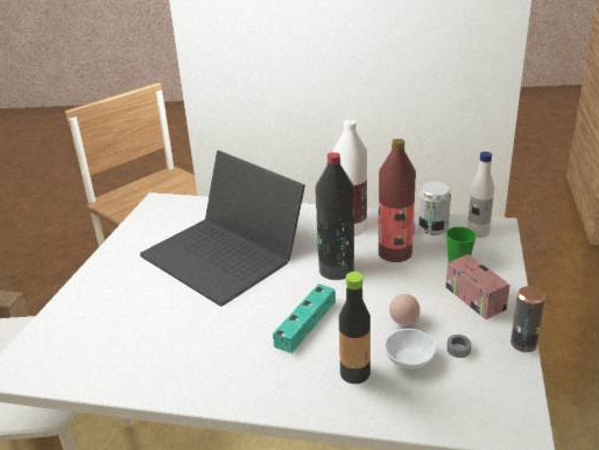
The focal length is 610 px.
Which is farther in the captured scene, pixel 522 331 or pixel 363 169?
pixel 363 169

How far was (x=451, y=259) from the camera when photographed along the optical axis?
1473mm

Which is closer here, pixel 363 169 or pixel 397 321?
pixel 397 321

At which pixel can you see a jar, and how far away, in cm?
(434, 208), 156.5 cm

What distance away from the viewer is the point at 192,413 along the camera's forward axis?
1.164 metres

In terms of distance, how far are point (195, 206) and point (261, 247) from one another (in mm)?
323

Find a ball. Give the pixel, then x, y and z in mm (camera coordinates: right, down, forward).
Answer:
(404, 309), at (222, 176, 1285)

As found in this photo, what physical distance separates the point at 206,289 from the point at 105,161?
50.19 inches

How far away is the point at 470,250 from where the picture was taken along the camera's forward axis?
1447mm

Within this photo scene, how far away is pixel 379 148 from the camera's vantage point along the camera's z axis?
2.034 m

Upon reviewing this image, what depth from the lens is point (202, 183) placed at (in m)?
2.269

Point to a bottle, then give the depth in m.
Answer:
(396,205), 1.437 m

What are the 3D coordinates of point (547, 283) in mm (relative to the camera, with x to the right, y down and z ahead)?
(1094, 261, 2651)

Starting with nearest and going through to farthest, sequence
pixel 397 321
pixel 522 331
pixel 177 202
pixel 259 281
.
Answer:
1. pixel 522 331
2. pixel 397 321
3. pixel 259 281
4. pixel 177 202

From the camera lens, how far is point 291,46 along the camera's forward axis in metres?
1.915

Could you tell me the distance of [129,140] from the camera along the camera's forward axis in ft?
8.428

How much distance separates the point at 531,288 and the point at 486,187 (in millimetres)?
395

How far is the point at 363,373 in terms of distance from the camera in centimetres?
118.5

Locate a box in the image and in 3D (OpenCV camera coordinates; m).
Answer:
(303, 318), at (0.010, 0.195, 1.305)

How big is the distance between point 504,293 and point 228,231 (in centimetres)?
73.6

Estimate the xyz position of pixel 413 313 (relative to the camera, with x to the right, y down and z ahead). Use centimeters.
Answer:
(23.9, 18.4, 128.7)
